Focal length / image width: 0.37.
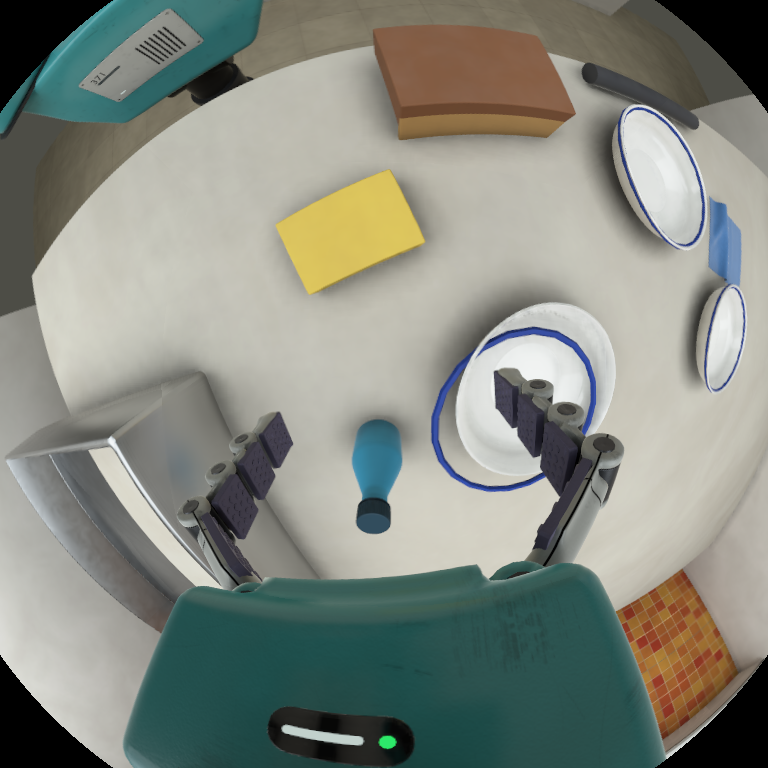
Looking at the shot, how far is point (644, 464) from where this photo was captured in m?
0.380

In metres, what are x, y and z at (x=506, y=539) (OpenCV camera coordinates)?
(0.228, 0.289, 0.438)

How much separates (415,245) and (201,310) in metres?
0.261

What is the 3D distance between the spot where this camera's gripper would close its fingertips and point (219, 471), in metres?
0.088

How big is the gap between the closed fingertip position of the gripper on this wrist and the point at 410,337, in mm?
168

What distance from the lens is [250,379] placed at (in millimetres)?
324

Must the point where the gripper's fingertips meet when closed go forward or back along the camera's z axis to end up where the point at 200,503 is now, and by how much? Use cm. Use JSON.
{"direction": "back", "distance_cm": 6.6}

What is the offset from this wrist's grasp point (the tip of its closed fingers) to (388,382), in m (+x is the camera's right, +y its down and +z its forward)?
(0.003, -0.016, 0.173)

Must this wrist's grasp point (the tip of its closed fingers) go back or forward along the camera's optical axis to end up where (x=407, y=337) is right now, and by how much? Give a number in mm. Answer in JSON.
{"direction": "forward", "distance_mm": 153}

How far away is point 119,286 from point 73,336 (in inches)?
8.10

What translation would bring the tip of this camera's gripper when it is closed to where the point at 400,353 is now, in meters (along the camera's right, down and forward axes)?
(0.016, -0.047, 0.160)

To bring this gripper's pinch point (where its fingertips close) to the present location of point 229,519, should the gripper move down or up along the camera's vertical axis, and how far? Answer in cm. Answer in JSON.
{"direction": "down", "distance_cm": 3.8}

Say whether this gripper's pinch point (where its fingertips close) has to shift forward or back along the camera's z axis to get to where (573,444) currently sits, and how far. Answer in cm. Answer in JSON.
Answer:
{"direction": "back", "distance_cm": 7.5}

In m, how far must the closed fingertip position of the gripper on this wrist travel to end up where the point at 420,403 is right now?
0.188

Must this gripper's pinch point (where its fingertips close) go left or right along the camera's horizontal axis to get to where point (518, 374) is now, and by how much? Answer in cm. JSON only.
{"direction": "right", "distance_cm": 6.4}

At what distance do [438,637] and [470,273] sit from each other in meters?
0.301

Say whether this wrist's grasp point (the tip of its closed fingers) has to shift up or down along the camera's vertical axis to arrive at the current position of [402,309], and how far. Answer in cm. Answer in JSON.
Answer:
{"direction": "up", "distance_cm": 9.2}

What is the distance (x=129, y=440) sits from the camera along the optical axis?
0.602 feet

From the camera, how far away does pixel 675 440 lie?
362 mm

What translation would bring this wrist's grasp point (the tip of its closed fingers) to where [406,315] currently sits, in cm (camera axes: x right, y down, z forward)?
(2.2, -8.6, 14.4)
